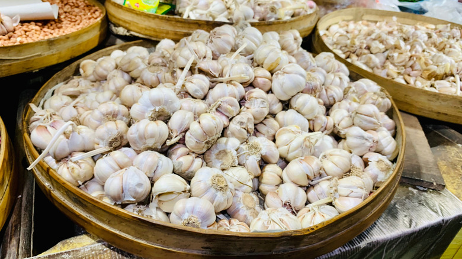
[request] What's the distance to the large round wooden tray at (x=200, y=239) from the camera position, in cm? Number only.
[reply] 34.8
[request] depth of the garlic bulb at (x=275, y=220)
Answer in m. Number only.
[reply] 0.382
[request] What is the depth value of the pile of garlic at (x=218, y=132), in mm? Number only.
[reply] 413
